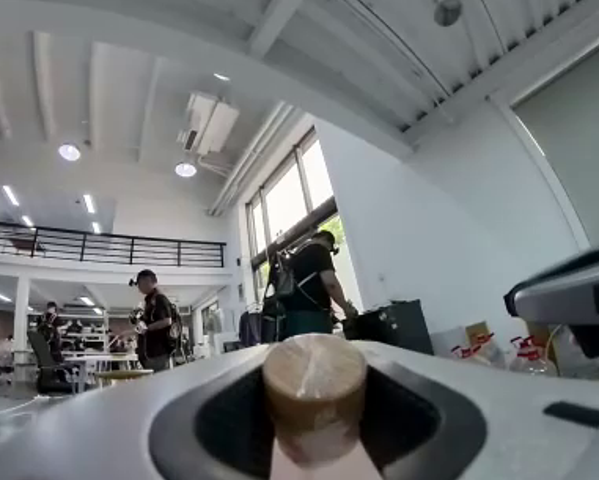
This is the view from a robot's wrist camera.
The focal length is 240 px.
**depth of point 407,51
A: 9.4 feet
B: 5.0 feet**
B

**how far away is point 258,125 from the camera in this shot
A: 32.6 feet
B: 19.2 feet**
B

**So which is further, point 242,284 or point 518,98?
A: point 242,284
B: point 518,98**
A

**For this image, is point 153,68 less than 29 feet away from the camera?
A: No
B: Yes**
B

**What distance is there between point 518,98 and point 407,51?
A: 4.1 feet
B: 6.9 feet**
A

**How far does point 414,265 lie from the point of view of this shot?
A: 11.3 feet
B: 4.1 feet
C: 8.1 feet
D: 5.7 feet**
C

